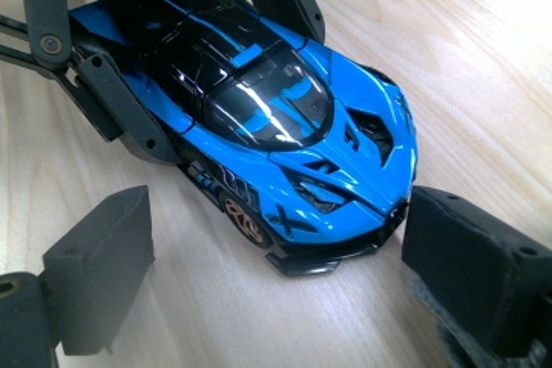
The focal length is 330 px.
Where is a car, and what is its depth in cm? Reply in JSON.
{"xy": [285, 118], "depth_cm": 10.2}
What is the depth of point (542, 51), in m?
0.150
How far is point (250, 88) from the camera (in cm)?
10.4
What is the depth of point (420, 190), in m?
0.082
